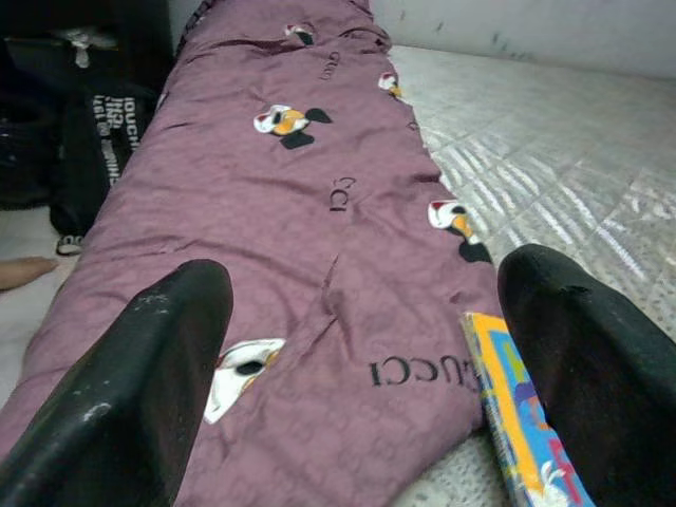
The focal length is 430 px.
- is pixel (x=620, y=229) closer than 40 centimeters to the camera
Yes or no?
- No
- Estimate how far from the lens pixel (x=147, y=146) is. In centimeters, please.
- About 61.3 centimeters
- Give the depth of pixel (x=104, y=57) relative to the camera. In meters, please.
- About 0.918 meters
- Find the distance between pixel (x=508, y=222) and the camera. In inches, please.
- About 23.0 inches
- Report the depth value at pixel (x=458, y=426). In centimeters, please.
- About 29.7 centimeters
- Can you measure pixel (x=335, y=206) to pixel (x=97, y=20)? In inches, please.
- About 28.9 inches
